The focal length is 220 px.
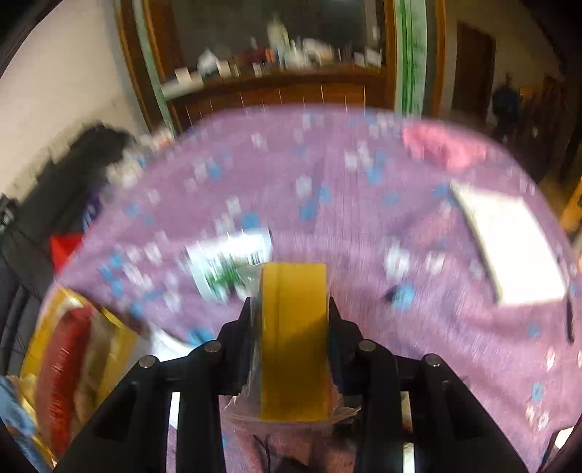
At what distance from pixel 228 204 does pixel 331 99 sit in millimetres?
906

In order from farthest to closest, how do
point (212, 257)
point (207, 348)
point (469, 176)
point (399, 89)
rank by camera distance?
point (399, 89), point (469, 176), point (212, 257), point (207, 348)

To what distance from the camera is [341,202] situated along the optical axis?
0.269m

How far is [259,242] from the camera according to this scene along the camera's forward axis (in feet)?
0.691

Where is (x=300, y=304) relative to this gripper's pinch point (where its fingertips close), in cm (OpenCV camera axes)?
(0.4, -0.8, -2.5)

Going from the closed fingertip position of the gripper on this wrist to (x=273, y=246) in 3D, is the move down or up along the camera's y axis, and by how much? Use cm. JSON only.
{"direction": "up", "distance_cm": 3.5}

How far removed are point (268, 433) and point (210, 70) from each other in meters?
1.352

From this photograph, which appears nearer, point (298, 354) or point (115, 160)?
point (298, 354)

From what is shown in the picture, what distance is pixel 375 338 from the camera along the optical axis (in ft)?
0.518

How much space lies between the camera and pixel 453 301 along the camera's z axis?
0.505 ft

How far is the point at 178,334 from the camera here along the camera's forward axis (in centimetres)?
17.4

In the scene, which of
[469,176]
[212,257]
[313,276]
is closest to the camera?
[313,276]

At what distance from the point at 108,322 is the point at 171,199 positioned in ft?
0.748

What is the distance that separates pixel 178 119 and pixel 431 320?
150.8cm

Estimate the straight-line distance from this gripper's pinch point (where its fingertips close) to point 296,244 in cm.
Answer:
9.0

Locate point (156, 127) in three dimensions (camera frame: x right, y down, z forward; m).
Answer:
(-0.937, -0.824, 1.213)

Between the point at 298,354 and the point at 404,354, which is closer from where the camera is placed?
the point at 298,354

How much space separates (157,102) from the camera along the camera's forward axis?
3.685ft

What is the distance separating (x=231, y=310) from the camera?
0.619 feet

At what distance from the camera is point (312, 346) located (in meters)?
0.095

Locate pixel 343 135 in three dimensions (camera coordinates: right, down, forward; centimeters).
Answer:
(10.7, -21.6, 39.6)

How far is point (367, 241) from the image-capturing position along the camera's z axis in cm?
22.5

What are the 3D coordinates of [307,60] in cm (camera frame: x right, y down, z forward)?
(8.4, -84.4, 76.8)

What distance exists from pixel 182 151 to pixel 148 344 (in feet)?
1.389

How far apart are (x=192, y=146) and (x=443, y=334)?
558mm

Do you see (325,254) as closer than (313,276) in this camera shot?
No

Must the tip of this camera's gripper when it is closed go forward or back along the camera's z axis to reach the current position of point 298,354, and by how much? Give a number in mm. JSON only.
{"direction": "back", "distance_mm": 36}
